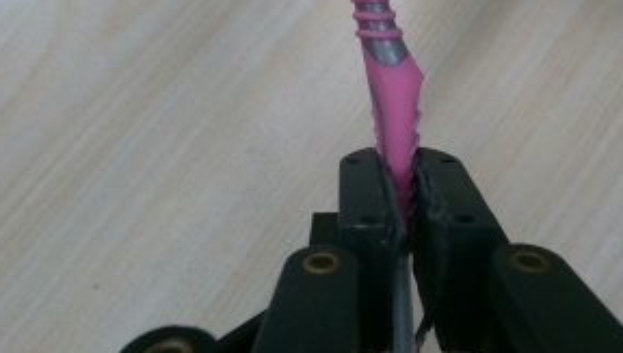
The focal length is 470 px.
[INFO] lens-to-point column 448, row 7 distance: 0.167m
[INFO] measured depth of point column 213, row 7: 0.178m
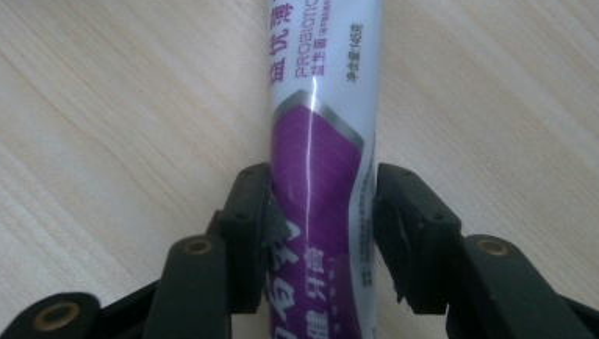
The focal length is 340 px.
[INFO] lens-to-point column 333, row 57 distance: 0.081m
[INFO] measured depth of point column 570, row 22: 0.136m
